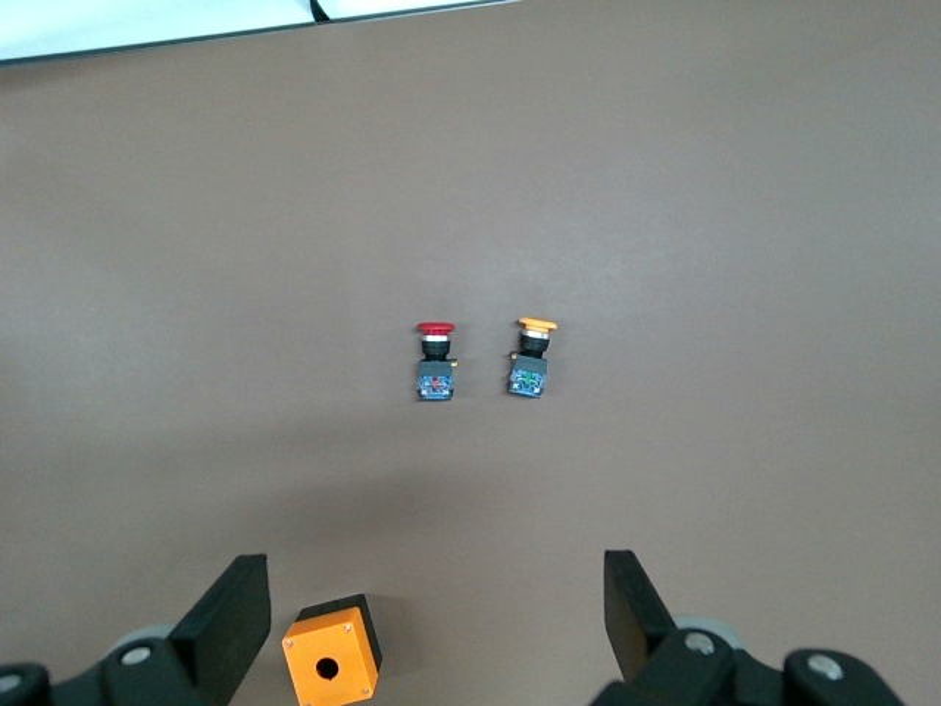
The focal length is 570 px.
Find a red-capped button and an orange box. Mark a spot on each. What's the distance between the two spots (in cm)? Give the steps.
Red-capped button: at (430, 327), depth ≈ 57.1 cm
Orange box: at (331, 646), depth ≈ 54.3 cm
Difference in the image plane ≈ 32.1 cm
Depth difference = 57.1 − 54.3 = 2.8 cm
Straight-line distance = √(difference in the image plane² + depth difference²) = √(32.1² + 2.8²) = 32.2 cm
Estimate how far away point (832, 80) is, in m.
0.579
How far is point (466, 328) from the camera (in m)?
0.593
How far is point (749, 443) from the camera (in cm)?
59.6
